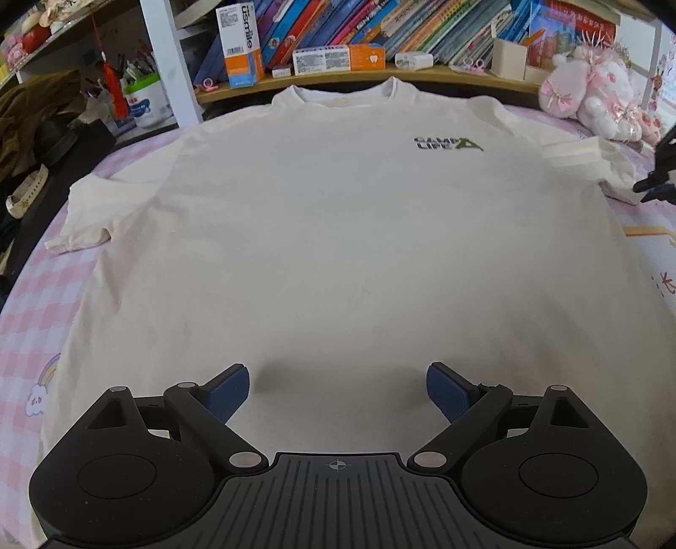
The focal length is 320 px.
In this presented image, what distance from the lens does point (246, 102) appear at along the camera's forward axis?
17.63 inches

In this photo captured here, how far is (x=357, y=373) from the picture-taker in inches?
6.38

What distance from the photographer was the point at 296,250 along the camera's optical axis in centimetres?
22.0

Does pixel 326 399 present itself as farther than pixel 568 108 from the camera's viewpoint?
No

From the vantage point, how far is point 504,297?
183mm

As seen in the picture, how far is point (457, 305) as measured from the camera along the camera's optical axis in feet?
0.600

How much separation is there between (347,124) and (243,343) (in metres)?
0.291

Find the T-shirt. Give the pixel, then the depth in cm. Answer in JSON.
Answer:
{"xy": [320, 236], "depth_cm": 22.7}

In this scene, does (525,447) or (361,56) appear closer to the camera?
(525,447)

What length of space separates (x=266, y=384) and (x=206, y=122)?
1.331ft

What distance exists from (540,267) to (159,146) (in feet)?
1.667

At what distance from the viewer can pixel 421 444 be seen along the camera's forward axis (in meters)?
0.136

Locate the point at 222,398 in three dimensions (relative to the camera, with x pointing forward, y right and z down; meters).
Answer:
(0.106, -0.043, 0.040)

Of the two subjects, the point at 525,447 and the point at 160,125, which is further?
the point at 160,125

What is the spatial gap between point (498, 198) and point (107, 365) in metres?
0.336

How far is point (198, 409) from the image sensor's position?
0.078m

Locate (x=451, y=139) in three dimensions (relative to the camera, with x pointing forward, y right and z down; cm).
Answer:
(30.9, 12.6, -16.9)

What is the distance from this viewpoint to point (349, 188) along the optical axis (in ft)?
0.858
